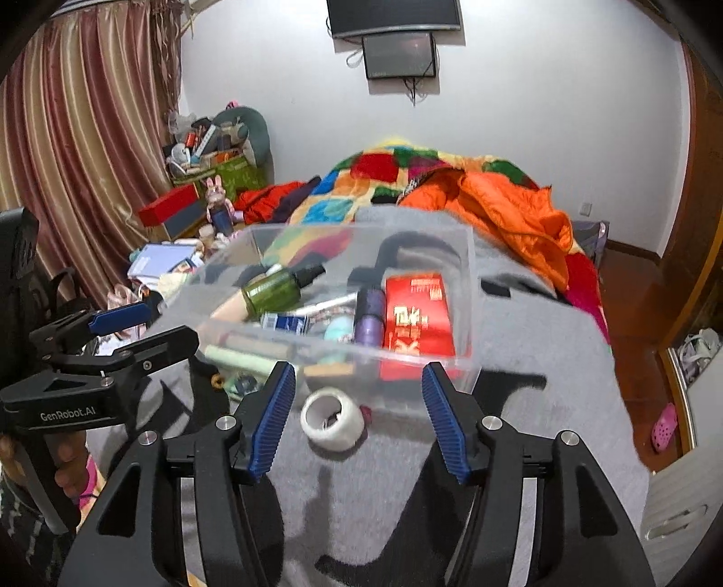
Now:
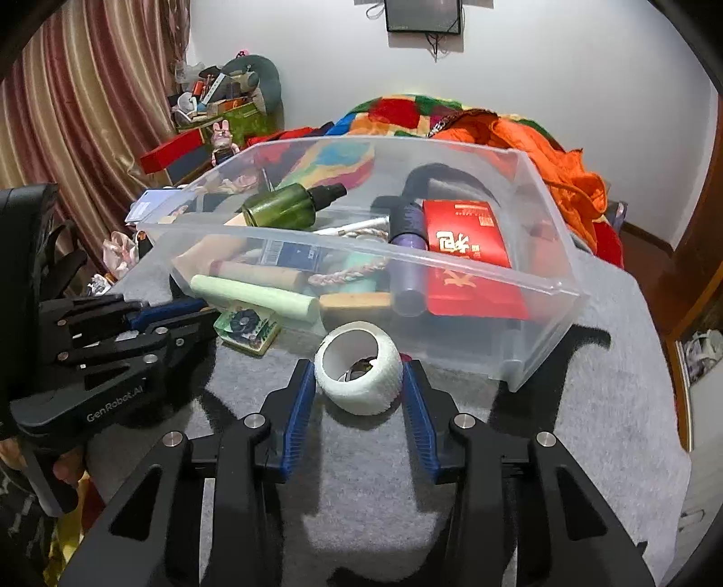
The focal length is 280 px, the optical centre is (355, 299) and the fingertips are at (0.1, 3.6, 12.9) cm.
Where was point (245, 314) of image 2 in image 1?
[246, 378]
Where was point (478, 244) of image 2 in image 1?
[427, 316]
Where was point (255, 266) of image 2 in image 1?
[254, 339]
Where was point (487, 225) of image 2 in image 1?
[436, 297]
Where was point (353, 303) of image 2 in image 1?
[329, 371]
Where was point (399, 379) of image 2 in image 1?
[360, 424]
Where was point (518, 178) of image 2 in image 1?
[464, 252]
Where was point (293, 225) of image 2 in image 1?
[282, 303]
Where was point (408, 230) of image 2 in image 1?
[369, 312]
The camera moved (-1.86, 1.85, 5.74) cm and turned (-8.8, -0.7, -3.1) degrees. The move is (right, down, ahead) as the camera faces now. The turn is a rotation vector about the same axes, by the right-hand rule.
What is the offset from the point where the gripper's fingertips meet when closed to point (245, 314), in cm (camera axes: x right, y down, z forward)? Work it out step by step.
Match in image 1: (246, 378)
Lens distortion: too large to triangulate
Depth by eye ~ 16.3 cm
Right of the camera ~ -6.8 cm
Down from the camera ~ 0.9 cm
From the fingertips = (right, down, depth) - fingertips = (-6.8, 0.9, 16.3) - (0.1, 3.6, 12.9) = (-6.9, -2.7, 3.4) cm
Between the fingers? no
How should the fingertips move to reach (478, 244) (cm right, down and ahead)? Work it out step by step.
Match in image 1: (427, 316)
Lens distortion: too large to triangulate
Depth by eye ~ 16.9 cm
Right of the camera ~ 8.1 cm
Down from the camera ~ -3.6 cm
From the fingertips = (right, down, depth) - fingertips = (8.1, -3.6, 16.9) - (0.1, 3.6, 12.9) = (8.0, -7.2, 4.0) cm
Between the fingers? no
